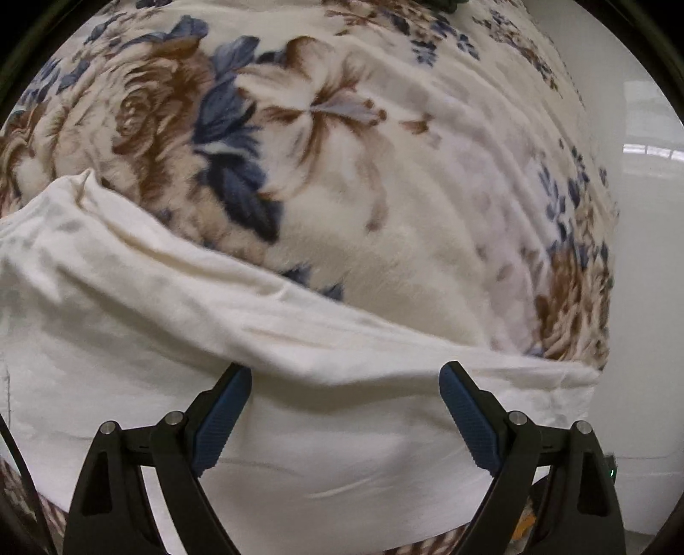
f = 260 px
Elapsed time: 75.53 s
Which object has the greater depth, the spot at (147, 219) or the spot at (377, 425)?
The spot at (377, 425)
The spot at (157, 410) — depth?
~101 mm
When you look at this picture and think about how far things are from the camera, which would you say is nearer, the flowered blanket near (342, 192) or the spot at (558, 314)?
The flowered blanket near (342, 192)
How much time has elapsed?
The elapsed time is 75.53 s.
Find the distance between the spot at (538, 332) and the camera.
~197 mm
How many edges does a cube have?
Twelve edges
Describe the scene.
Two black gripper fingers with blue pads reach over a plain white cloth. Beyond it lies a cream fabric printed with brown and blue flowers. A smooth, pale, shiny surface is visible along the right side.
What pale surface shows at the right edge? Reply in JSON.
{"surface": "smooth, glossy, pale grey-white"}
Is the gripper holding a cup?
No, there is no cup in the gripper.
